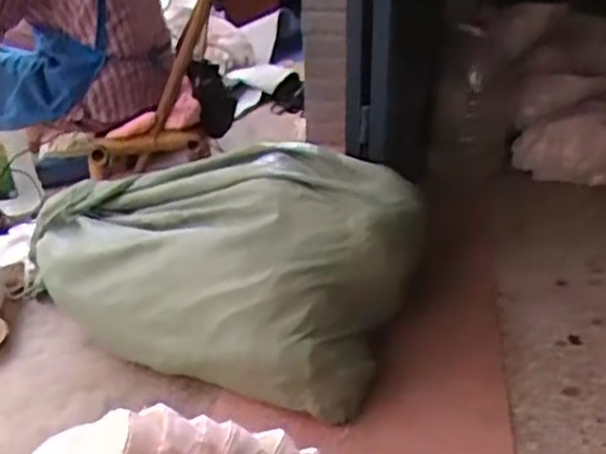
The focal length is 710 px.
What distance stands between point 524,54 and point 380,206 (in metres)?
1.293

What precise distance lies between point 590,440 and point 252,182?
72.2cm

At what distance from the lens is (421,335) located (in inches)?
56.22

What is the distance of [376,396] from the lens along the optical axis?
1.399 m

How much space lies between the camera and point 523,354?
138.1 cm

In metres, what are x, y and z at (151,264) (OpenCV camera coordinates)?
(-0.278, 0.069, 1.299)

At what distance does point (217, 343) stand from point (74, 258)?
1.167 ft

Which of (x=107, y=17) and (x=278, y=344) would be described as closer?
(x=278, y=344)

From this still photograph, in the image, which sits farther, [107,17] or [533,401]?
[107,17]

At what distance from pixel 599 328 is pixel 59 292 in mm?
1088

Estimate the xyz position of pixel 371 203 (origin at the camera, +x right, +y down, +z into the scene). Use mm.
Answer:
(124, -43, 1294)

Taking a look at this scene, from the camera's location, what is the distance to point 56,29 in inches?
68.30

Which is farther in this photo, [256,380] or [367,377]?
[367,377]

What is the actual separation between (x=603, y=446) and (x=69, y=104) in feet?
4.398

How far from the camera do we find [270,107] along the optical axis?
2627 mm

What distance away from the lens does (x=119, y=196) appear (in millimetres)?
1450

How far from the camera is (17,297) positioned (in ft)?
5.420

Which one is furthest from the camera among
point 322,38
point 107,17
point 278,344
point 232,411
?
point 322,38

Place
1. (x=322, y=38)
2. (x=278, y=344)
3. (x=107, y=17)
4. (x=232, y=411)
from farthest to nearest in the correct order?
(x=322, y=38) → (x=107, y=17) → (x=232, y=411) → (x=278, y=344)

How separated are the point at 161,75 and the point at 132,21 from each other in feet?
0.829

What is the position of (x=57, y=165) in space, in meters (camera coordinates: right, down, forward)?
(-0.793, -0.199, 2.288)

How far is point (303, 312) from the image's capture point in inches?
48.25

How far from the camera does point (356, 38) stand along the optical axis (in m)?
1.237
